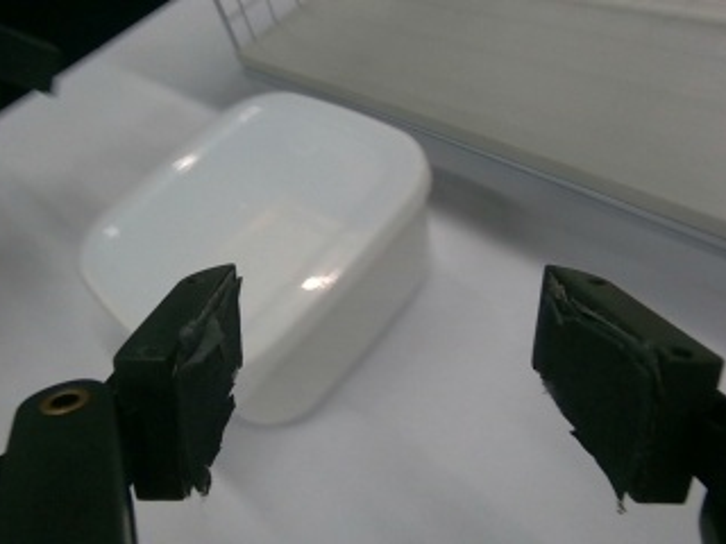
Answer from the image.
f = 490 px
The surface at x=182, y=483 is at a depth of 7.0 cm.
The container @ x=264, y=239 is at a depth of 17.9 cm.
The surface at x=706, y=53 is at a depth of 25.4 cm.
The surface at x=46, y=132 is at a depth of 38.1 cm.
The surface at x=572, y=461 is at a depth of 17.6 cm.
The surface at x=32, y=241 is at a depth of 30.8 cm.
